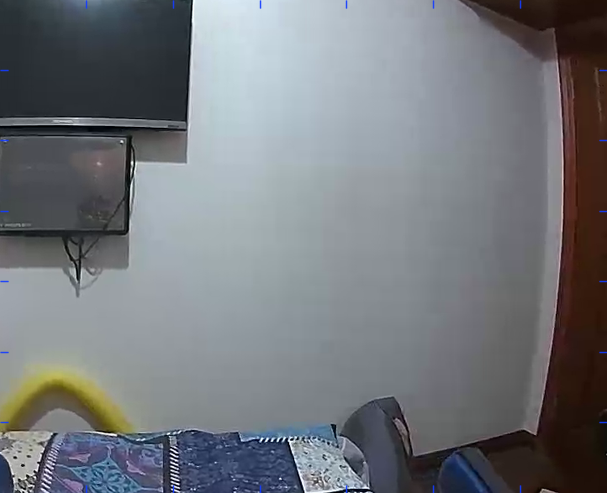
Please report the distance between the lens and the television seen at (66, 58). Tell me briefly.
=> The camera is 1.31 m from the television seen at (66, 58).
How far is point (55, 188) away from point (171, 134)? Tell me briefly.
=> roughly 0.39 m
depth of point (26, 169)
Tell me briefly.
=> It's roughly 1.27 m from the lens.
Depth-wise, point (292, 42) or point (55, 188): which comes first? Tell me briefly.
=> The nearer one is point (55, 188).
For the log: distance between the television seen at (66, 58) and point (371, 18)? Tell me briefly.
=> Roughly 1.10 m in a straight line.
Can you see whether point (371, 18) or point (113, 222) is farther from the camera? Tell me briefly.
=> Point (371, 18) is the more distant one.
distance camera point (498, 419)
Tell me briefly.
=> 2.24 m from the camera.
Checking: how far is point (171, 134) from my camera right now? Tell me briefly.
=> Close to 1.52 m.
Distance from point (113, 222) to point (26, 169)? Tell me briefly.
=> ~0.29 m
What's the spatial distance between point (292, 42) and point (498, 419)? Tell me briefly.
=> Around 1.86 m.
